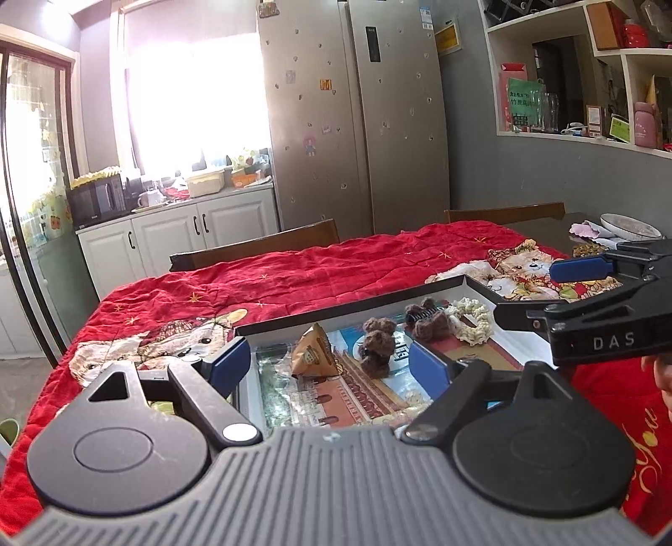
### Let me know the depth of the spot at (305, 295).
497 mm

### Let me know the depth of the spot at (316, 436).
60 mm

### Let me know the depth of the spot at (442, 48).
1355 mm

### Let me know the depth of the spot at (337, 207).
1502 mm

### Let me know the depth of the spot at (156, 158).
1940 mm

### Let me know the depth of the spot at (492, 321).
353 mm

